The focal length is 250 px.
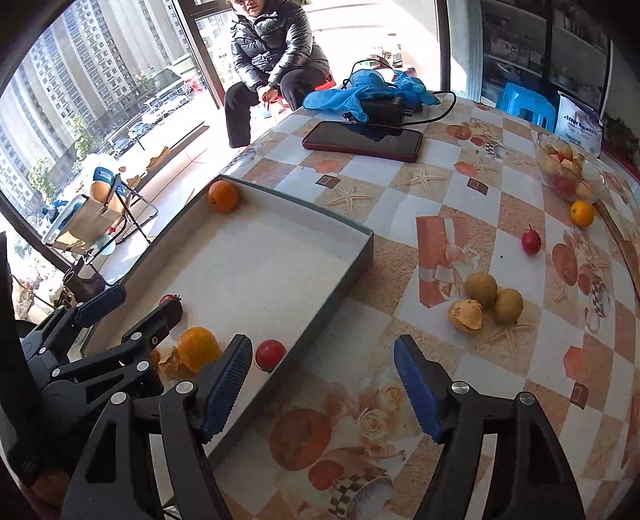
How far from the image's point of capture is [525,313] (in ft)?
0.51

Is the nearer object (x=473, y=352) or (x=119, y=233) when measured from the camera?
(x=473, y=352)

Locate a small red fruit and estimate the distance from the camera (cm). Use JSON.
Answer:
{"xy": [531, 241], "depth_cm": 16.8}

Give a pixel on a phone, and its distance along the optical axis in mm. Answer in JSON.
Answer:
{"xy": [362, 141], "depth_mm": 291}

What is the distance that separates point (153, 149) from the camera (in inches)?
54.62

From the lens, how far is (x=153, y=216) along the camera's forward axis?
126.1cm

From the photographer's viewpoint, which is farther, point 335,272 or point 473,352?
point 335,272

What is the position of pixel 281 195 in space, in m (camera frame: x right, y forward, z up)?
(-0.039, 0.223, 0.074)

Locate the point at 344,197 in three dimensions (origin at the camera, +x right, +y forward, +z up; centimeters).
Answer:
(2.3, 25.2, 8.0)

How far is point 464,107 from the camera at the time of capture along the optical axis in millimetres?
333

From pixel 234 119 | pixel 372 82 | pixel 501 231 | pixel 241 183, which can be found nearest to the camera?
pixel 501 231

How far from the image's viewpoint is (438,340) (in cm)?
16.3

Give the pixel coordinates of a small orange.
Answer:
(582,213)

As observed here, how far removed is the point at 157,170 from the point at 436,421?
189.1 cm

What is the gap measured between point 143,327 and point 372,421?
160mm

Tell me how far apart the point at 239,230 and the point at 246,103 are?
1.22m

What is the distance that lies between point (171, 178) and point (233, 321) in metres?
1.79

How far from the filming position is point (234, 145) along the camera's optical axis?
1265 mm

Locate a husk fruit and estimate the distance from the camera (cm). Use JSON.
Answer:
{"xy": [466, 315], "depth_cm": 14.8}

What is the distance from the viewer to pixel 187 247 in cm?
25.7

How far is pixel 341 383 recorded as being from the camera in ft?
0.53
